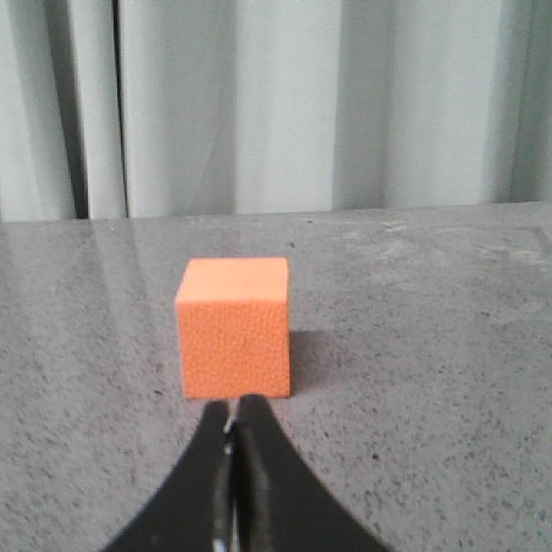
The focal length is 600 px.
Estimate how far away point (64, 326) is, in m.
0.43
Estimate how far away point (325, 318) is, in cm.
42.0
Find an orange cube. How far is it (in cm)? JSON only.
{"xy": [232, 299], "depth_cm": 31.1}
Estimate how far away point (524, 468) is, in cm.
26.9
